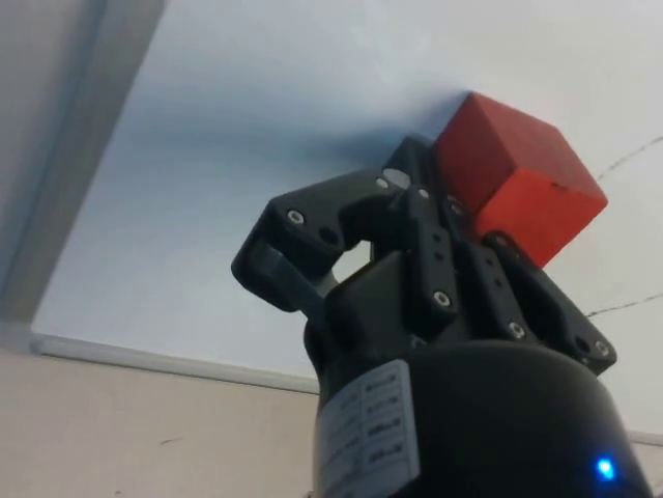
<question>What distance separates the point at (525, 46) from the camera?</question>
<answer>Approx. 24.4 cm</answer>
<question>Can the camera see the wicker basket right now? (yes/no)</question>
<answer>No</answer>
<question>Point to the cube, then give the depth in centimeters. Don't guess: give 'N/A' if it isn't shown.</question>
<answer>(518, 182), 22.0 cm</answer>
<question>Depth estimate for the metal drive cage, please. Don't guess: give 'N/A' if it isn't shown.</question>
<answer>N/A</answer>
